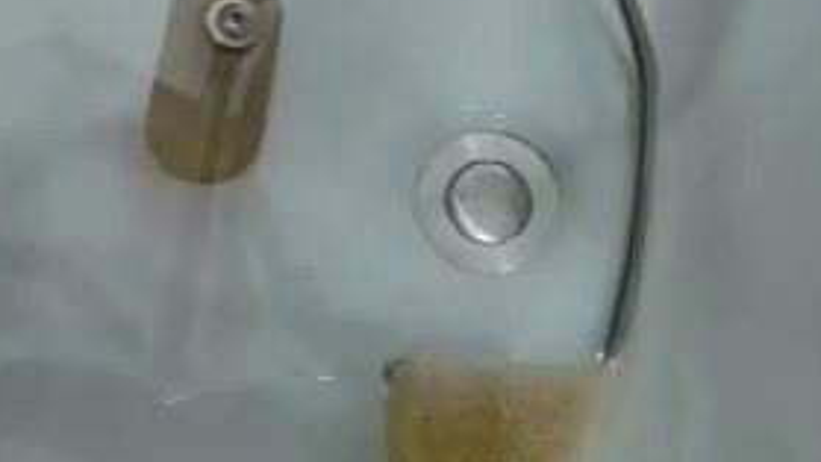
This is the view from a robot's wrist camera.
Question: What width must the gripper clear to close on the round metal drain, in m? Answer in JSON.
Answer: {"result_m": 0.058}

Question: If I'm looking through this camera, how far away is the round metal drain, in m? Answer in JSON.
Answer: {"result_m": 0.177}

